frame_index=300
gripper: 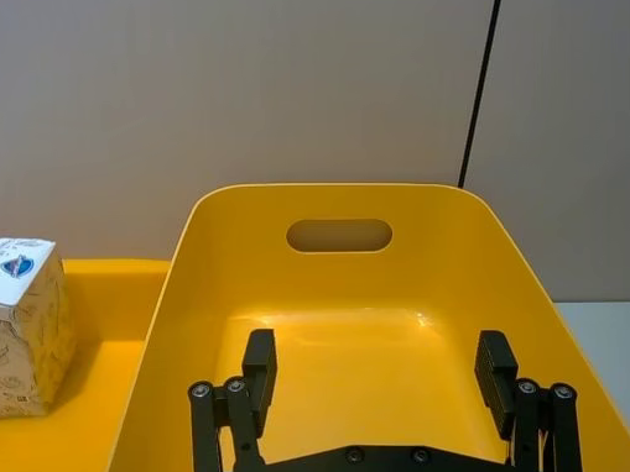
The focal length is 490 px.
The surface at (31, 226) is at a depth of 37.6 cm.
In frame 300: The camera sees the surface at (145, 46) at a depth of 30.3 cm.
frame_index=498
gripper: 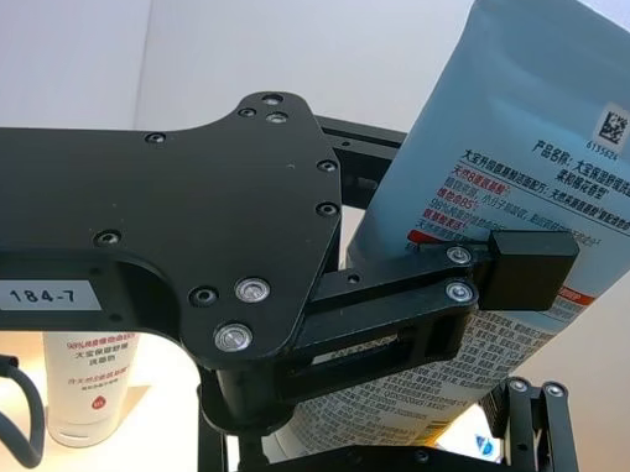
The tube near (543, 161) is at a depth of 10.0 cm.
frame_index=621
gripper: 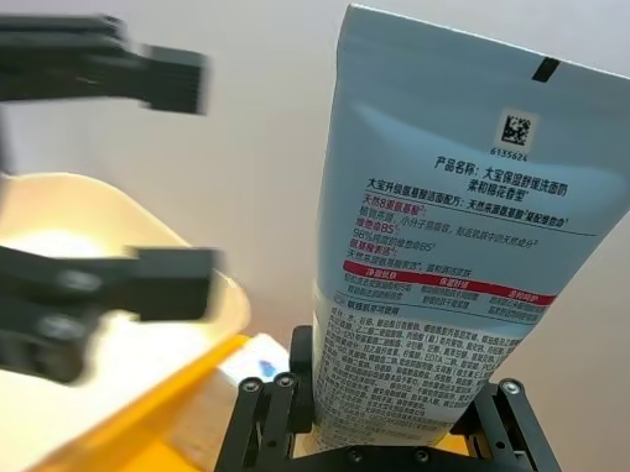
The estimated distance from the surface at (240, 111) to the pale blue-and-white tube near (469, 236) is 36.0 cm.
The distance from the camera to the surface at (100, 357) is 43.2 cm.
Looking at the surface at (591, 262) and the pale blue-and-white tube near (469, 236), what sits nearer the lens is the pale blue-and-white tube near (469, 236).
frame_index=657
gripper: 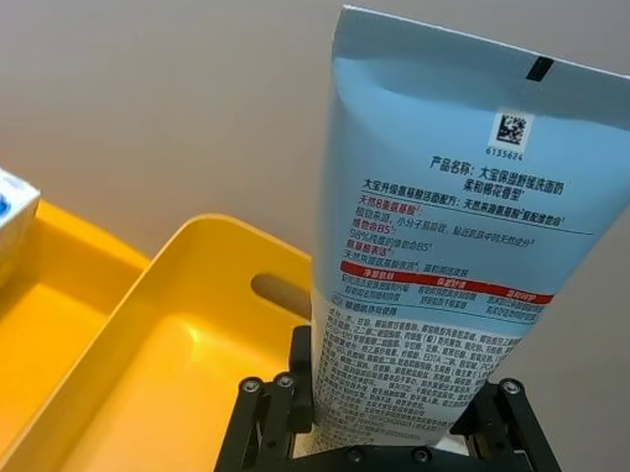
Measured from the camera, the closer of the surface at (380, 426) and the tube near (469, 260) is the tube near (469, 260).
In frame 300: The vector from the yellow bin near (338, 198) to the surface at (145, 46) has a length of 15.9 cm.
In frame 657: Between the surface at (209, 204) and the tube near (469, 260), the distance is 28.0 cm.
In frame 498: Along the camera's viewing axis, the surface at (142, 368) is 41.9 cm out.
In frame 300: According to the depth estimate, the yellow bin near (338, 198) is 35.9 cm from the camera.
